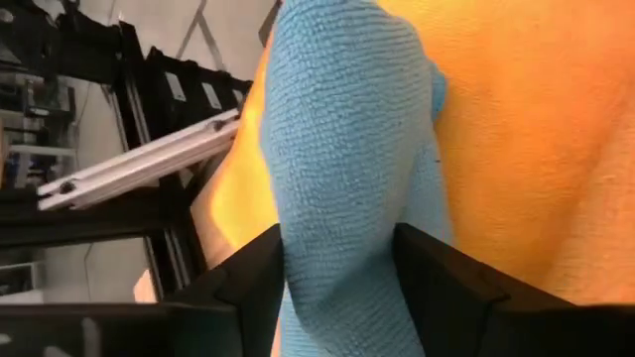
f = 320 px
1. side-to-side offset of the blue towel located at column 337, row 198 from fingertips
For the blue towel located at column 337, row 198: 0.004 meters to the left.
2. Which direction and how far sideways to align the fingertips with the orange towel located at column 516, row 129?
Approximately 0.060 meters to the right.
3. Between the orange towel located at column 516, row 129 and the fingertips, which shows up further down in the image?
The fingertips are further down in the image.
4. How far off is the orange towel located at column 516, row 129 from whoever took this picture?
Somewhere near 0.112 meters.
